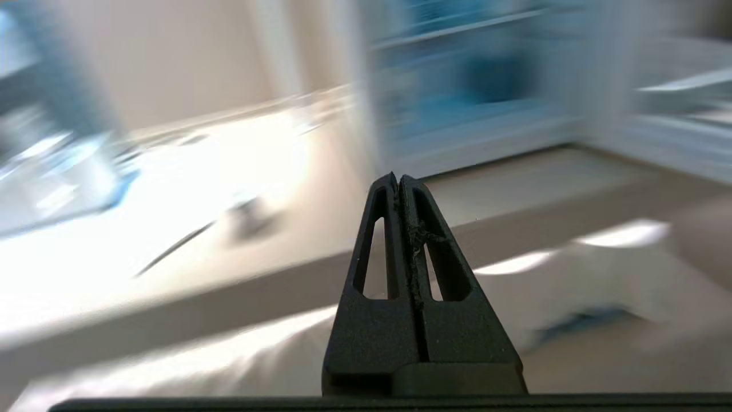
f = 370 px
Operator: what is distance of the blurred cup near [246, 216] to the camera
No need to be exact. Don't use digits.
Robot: Five hundred fifty millimetres.
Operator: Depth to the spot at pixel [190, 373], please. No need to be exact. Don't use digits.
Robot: Seven hundred forty-nine millimetres.
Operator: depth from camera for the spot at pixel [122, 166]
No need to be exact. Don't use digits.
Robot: Eight hundred twenty-three millimetres.
